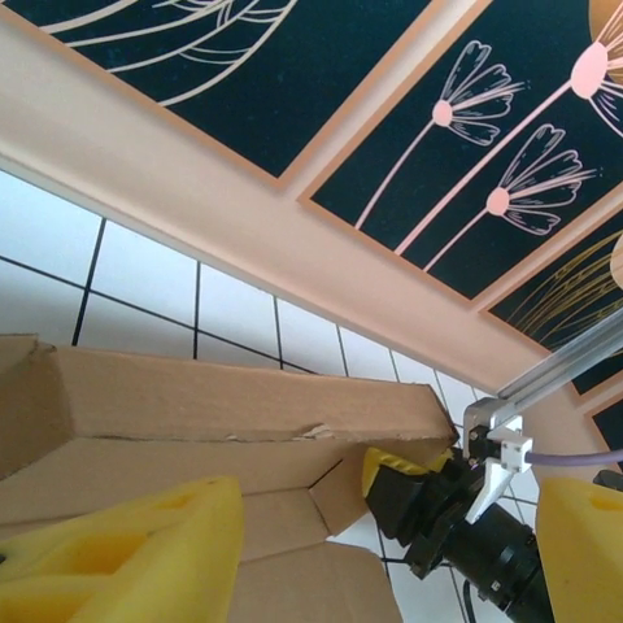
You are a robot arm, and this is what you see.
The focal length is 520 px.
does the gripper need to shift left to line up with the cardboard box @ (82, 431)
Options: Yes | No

Yes

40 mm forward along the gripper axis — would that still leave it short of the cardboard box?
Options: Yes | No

Yes

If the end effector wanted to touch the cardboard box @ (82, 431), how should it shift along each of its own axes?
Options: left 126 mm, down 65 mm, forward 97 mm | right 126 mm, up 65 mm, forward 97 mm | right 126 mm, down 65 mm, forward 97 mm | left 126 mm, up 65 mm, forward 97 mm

left 126 mm, down 65 mm, forward 97 mm

